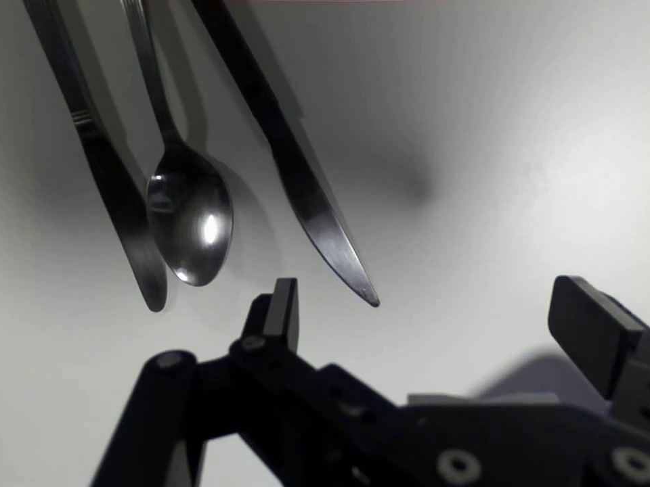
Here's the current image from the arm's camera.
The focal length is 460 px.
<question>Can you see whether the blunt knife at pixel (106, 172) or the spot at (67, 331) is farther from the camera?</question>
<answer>spot at (67, 331)</answer>
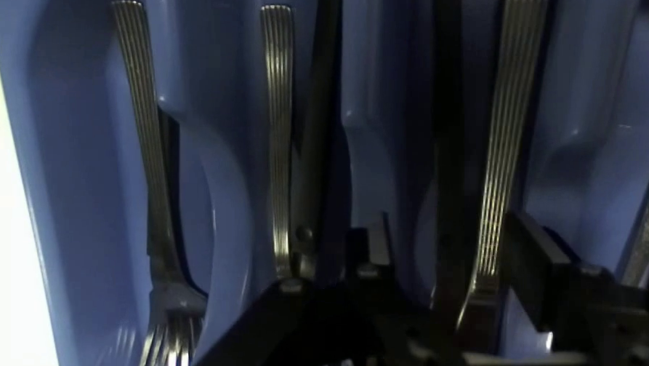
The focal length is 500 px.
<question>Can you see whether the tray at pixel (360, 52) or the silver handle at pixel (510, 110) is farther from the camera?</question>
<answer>silver handle</answer>
